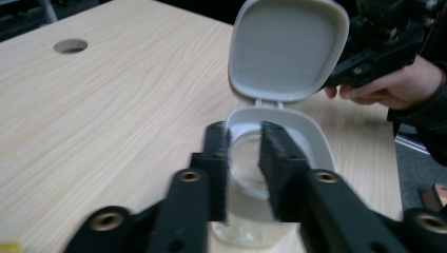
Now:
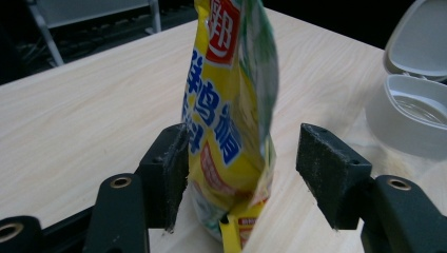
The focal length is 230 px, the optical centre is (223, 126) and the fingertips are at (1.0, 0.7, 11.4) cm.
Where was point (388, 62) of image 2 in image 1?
[234, 88]
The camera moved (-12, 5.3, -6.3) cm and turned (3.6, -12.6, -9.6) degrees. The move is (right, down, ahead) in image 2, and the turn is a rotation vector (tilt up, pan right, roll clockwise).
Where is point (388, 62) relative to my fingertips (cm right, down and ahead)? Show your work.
In image 1: (234, 88)
Lens distortion: small
Corrected for the turn = (234, 88) rotated by (-3.6, 12.6, 9.6) degrees = (291, 108)
Parallax in x = 291 − 388 = -97 px
Pixels from centre = 291 − 223 = 68 px
Depth = (focal length × move right − pixels from centre × move ahead) / parallax = (230 × (-12) − 68 × (-6.3)) / (-97) = (-2760 − (-428.4)) / (-97) = -2331.6 / (-97) = 24.0 cm
Right of the camera ≈ 17.4 cm
Down from the camera ≈ -6.8 cm
Offset = (right, down, depth) − fingertips = (17.4, -6.8, 24.0) − (1.0, 0.7, 11.4) = (16.4, -7.5, 12.6) cm
Between the fingers? no
